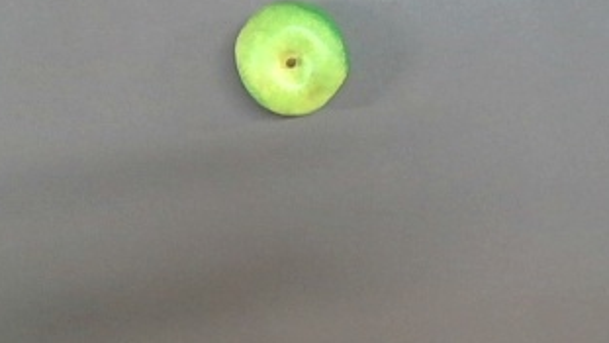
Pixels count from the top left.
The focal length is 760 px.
In reality, the green apple is 0.075 metres wide.
